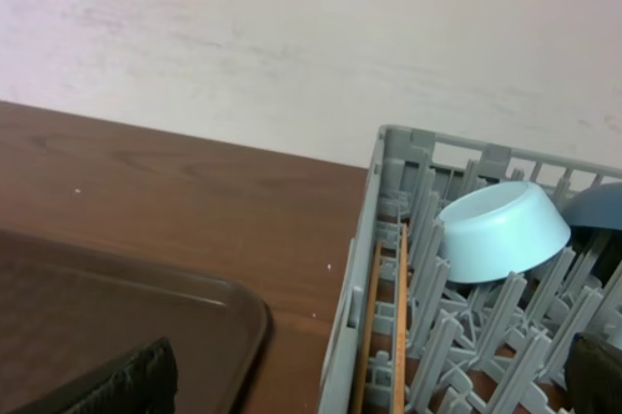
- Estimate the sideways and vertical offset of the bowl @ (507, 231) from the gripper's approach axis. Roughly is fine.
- 11 centimeters to the right / 6 centimeters down.
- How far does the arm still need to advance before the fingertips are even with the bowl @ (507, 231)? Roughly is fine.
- 21 centimeters.
